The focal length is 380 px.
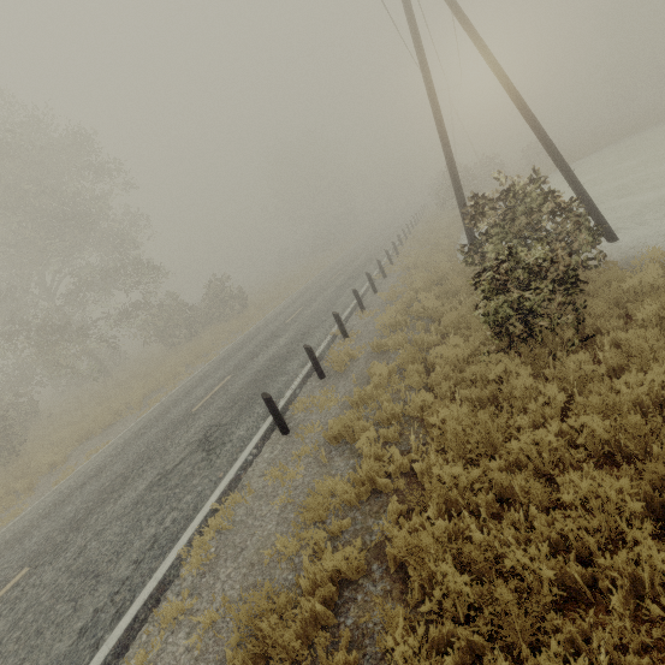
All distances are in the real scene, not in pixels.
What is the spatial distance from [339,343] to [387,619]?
8947mm

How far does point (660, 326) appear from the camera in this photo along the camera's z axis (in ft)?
20.2

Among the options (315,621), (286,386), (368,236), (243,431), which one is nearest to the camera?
(315,621)

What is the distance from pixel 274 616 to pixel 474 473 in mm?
2711

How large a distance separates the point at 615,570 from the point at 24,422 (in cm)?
2619

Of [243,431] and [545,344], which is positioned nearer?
[545,344]

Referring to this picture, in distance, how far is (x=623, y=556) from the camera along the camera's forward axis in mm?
3205

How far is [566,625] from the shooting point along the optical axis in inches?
123

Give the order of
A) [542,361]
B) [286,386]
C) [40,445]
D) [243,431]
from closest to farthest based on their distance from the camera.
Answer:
[542,361]
[243,431]
[286,386]
[40,445]

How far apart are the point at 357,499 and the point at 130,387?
18.7 meters

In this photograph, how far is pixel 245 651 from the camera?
3.87 metres

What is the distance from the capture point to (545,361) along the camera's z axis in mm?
6412

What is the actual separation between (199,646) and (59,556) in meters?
4.53

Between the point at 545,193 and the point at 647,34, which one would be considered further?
the point at 647,34

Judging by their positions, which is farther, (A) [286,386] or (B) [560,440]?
(A) [286,386]

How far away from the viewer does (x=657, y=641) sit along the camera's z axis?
3034 millimetres

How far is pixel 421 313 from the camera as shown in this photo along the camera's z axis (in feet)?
38.8

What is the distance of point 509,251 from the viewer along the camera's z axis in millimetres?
6766

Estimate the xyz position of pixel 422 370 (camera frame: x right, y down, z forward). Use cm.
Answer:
(190, 81, 810)

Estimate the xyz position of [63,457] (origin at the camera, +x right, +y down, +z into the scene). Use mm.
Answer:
(-9644, 4473, 13966)

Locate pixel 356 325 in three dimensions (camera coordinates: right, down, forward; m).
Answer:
(0.88, -0.27, 13.94)
